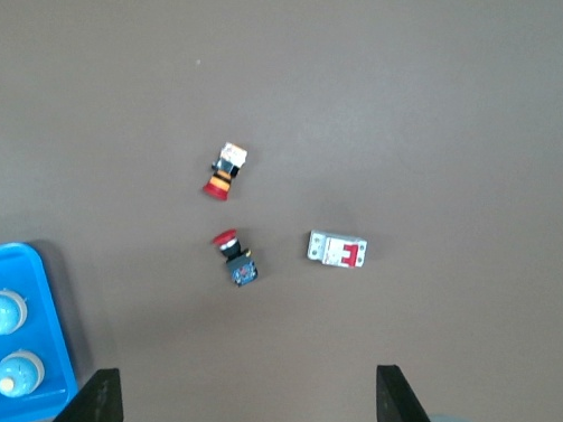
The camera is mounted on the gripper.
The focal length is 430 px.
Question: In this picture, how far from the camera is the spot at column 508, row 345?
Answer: Around 665 millimeters

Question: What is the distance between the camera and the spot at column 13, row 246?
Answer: Around 595 millimeters

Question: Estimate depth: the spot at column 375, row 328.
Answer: Around 658 millimeters

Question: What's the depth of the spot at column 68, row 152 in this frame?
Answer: Around 625 millimeters

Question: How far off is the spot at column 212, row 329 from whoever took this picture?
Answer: Around 652 millimeters

